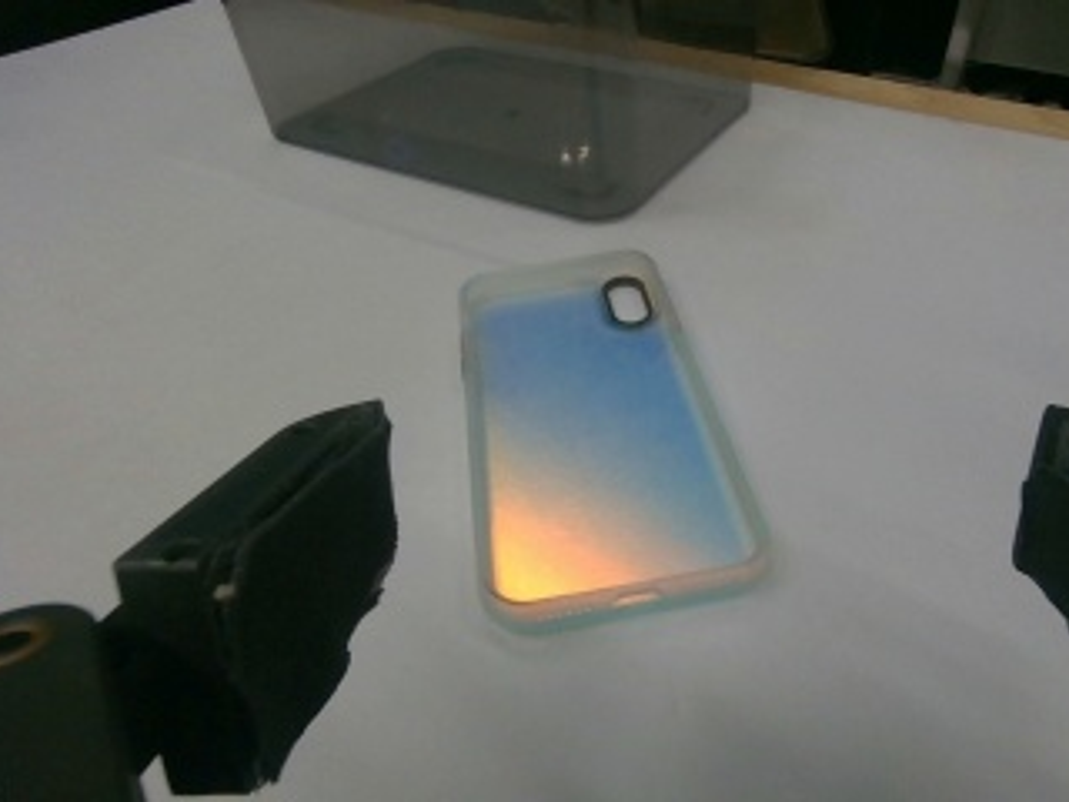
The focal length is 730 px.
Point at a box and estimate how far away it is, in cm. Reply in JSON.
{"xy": [546, 105], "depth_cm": 28.8}
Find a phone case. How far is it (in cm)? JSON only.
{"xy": [619, 522], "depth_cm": 20.0}
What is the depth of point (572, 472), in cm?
21.4
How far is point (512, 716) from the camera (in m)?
0.162
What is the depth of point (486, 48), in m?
0.285
